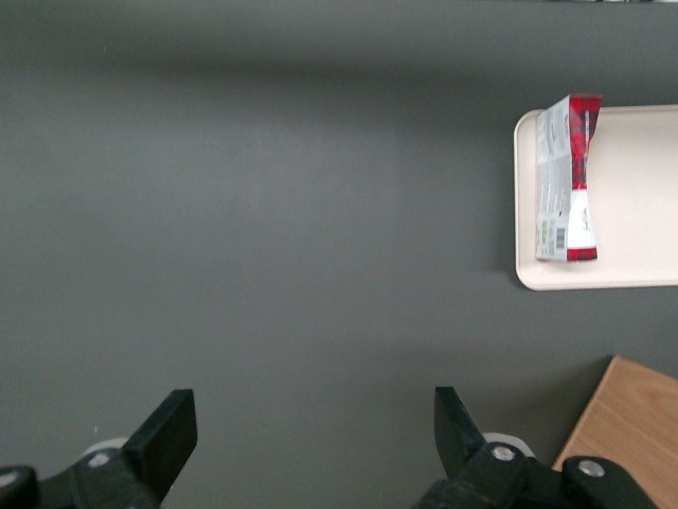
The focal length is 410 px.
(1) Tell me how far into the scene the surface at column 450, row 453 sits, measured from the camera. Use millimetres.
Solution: Roughly 127 mm from the viewpoint.
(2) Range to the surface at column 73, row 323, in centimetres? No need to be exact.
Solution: It's 65 cm away.
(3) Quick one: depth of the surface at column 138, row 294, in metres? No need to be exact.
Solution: I'd say 0.65 m.
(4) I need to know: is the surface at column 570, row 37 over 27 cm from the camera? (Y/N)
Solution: Y
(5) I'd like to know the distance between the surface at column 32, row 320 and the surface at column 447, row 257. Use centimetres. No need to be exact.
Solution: ~67 cm
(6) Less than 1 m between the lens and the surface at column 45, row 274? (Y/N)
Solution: Y
